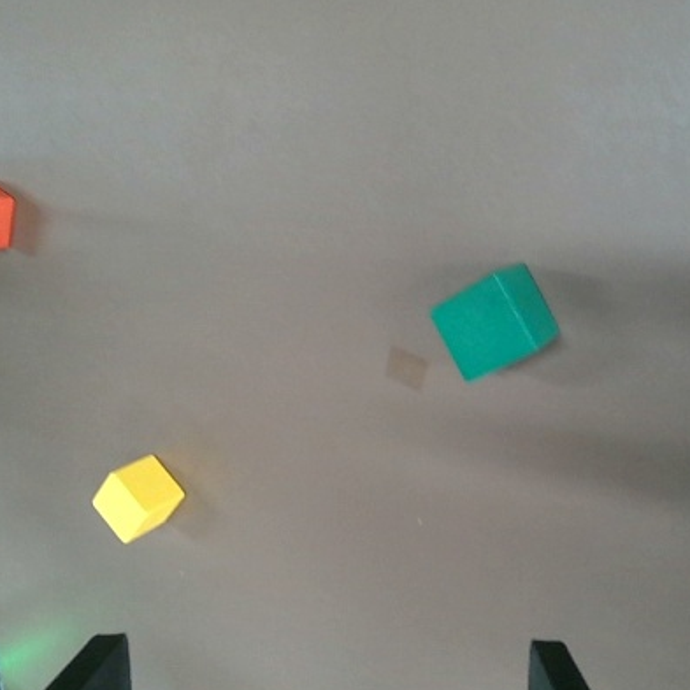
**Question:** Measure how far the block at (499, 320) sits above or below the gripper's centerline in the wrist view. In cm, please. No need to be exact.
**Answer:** Around 8 centimeters up, I think.

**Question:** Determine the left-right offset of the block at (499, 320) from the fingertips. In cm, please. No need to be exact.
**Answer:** Just about 8 centimeters to the right.

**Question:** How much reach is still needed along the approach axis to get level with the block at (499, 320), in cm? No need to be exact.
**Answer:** Around 22 centimeters to go.

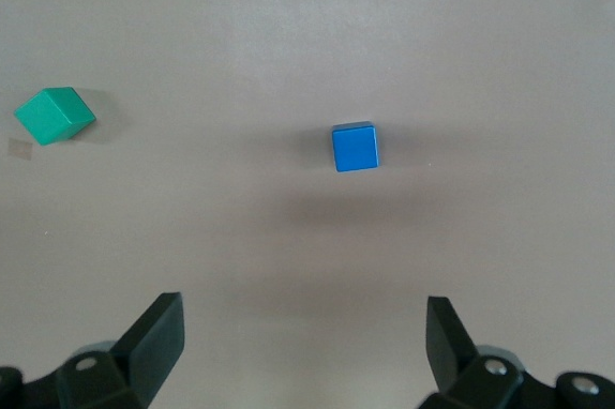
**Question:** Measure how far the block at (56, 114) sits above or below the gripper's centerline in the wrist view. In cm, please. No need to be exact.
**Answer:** Around 7 centimeters up, I think.

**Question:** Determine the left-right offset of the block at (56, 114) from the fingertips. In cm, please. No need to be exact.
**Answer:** Just about 31 centimeters to the left.

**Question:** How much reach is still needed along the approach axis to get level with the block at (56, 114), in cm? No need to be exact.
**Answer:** Around 32 centimeters to go.

